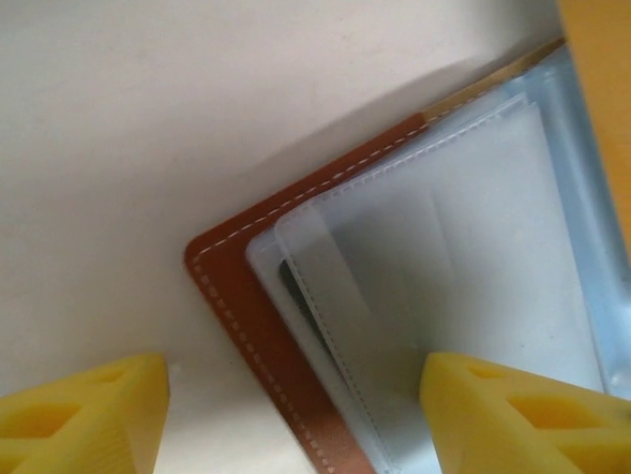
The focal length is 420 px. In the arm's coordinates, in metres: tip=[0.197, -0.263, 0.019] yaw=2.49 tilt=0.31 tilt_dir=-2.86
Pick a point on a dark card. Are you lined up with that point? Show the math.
Dark card: pixel (290, 279)
Where the gripper would land: (292, 364)
Gap right in the image ~ 0.000 m
Gap up in the image ~ 0.021 m
Image right, in the arm's axes = (cos(yaw), sin(yaw)) = (cos(2.49), sin(2.49)) = (-0.795, 0.606)
Image up, in the arm's axes = (-sin(yaw), cos(yaw)) = (-0.606, -0.795)
Move = gap right * image right + gap up * image up = 0.000 * (-0.795, 0.606) + 0.021 * (-0.606, -0.795) = (-0.013, -0.017) m
New position = tip + move = (0.197, -0.263) + (-0.013, -0.017) = (0.184, -0.280) m
Distance to move = sqrt((-0.013)**2 + (-0.017)**2) = 0.021 m
Lined up (within 0.02 m)? 0.021 >= 0.02, so no
